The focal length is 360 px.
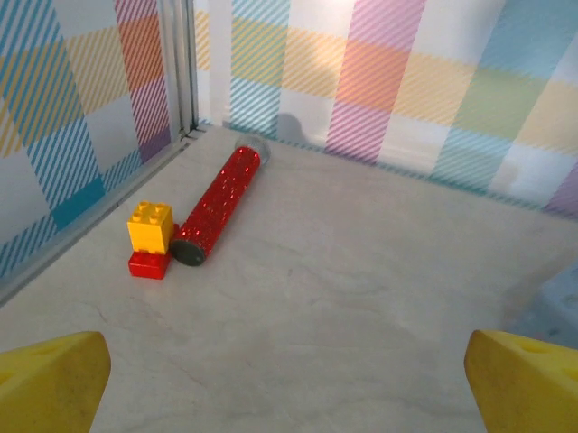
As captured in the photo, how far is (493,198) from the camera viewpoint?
21.64 inches

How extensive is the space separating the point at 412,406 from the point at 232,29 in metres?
0.530

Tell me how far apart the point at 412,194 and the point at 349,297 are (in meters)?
0.222

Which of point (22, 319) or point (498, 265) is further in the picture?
point (498, 265)

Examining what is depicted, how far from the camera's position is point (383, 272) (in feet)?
1.258

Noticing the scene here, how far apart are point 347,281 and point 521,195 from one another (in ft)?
1.159

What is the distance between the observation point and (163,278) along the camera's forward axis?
34.7 cm

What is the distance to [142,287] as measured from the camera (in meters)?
0.337

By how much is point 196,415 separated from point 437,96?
0.483m

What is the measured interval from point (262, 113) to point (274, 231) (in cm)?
26.0

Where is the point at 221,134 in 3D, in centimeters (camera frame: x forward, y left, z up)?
(57.9, 10.1, 13.6)

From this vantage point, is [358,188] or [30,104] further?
[358,188]

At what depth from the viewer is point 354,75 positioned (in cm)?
51.2

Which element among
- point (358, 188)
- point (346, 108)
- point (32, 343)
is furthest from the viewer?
point (346, 108)

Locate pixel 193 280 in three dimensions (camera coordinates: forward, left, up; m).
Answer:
(0.350, 0.089, -0.062)

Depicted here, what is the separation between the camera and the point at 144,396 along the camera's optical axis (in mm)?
263

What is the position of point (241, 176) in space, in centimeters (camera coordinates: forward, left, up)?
(43.3, 5.1, 5.0)

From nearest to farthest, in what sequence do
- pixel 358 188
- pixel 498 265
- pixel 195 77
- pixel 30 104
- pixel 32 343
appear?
pixel 32 343
pixel 30 104
pixel 498 265
pixel 358 188
pixel 195 77

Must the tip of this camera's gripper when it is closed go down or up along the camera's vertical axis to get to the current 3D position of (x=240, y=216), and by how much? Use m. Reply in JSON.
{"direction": "up", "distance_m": 0.037}

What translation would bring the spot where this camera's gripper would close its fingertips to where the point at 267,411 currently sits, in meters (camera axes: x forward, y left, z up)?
(0.172, 0.013, -0.111)

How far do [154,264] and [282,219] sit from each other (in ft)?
0.528

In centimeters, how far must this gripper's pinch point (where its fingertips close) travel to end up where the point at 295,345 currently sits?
22.8

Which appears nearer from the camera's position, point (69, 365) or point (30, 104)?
point (69, 365)

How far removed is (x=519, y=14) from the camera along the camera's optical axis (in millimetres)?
415

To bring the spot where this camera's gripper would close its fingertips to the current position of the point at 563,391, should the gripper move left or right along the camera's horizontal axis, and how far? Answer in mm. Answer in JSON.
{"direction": "right", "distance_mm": 49}

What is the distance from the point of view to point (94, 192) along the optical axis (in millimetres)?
481

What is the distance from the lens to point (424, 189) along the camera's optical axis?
1.695 feet
